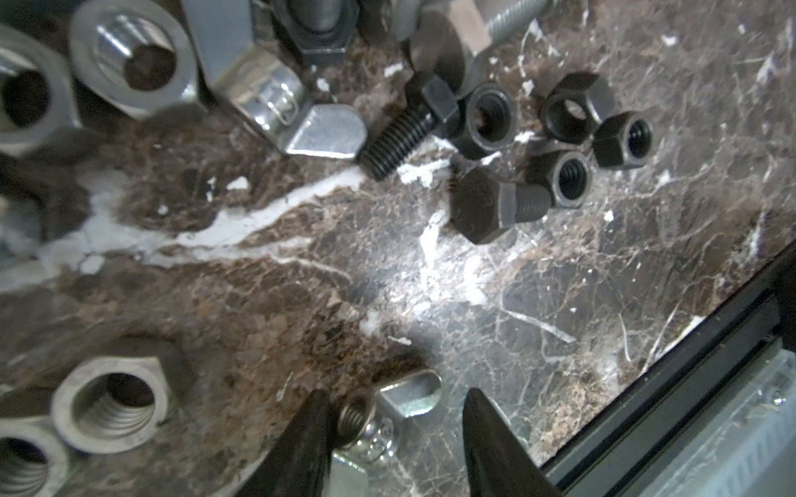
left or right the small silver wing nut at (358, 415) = left
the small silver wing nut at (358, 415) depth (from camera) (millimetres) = 92
